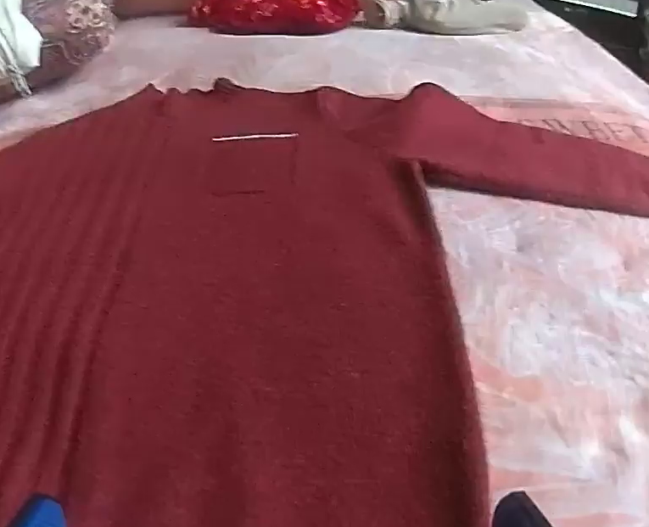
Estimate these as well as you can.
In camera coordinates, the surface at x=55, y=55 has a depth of 65 cm.
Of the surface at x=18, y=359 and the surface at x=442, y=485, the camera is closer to the surface at x=442, y=485.
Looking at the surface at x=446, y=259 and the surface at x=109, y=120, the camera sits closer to the surface at x=446, y=259.
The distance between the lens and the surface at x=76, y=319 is 35 cm.
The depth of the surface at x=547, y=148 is 52 cm.
